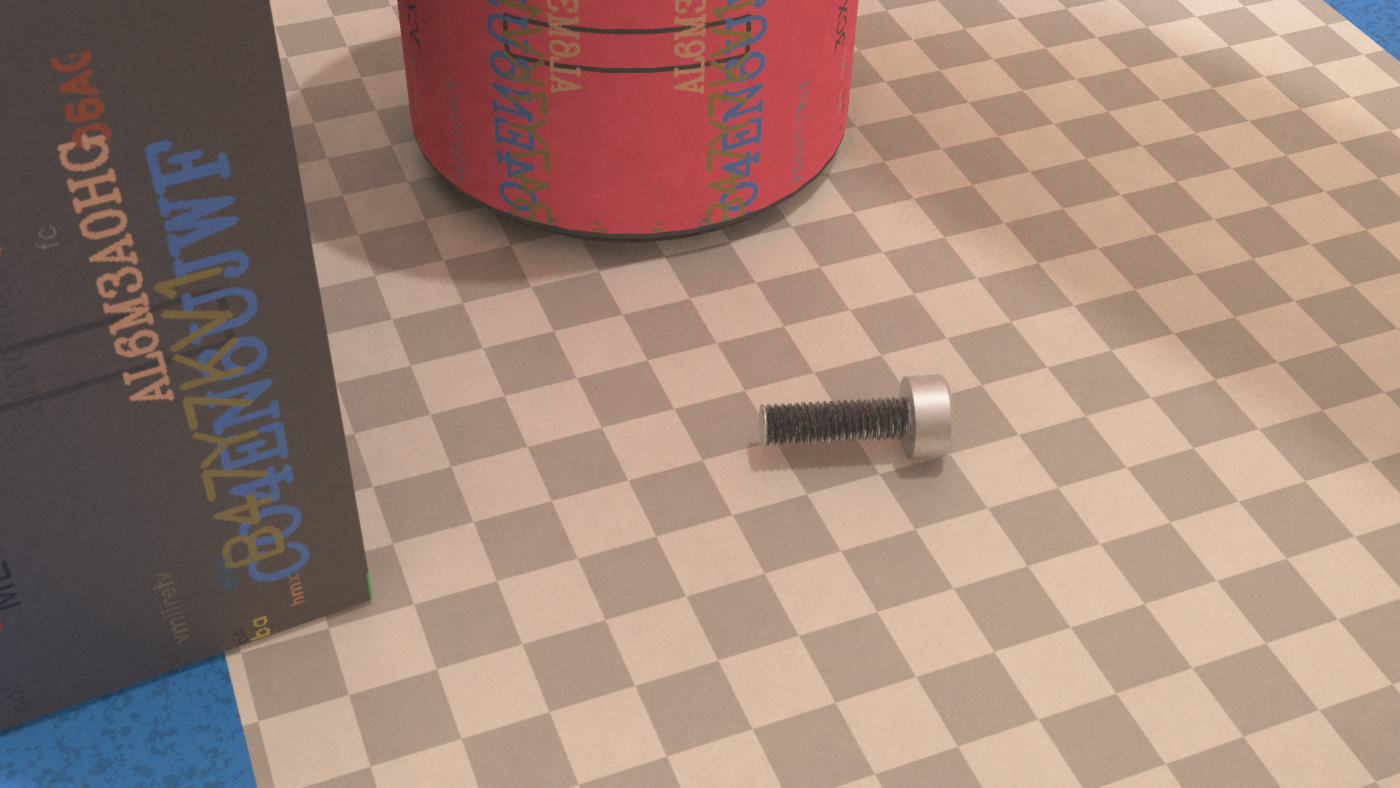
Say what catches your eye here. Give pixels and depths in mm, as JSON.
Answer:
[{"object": "bolt", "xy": [872, 419], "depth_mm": 231}]

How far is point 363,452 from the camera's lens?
23.6 centimetres

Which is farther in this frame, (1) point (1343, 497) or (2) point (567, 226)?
(2) point (567, 226)

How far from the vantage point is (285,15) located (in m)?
0.32

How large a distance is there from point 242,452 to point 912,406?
89mm

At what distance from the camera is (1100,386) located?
0.25m

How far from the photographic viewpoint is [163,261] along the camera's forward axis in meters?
0.17

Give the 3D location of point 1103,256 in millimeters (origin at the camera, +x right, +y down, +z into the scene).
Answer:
(64, -22, 270)

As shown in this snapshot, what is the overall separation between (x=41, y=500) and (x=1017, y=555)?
0.12m

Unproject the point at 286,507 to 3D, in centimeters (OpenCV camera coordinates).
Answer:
(-4.8, 1.3, 19.9)

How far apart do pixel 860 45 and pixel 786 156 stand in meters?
0.06

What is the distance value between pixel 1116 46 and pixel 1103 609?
0.446 ft

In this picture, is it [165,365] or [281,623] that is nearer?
[165,365]

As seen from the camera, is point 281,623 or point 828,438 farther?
point 828,438

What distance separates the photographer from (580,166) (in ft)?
0.84

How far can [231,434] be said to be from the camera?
18.8cm

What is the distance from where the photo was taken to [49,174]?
6.21 inches

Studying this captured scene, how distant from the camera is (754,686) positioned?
20.8cm
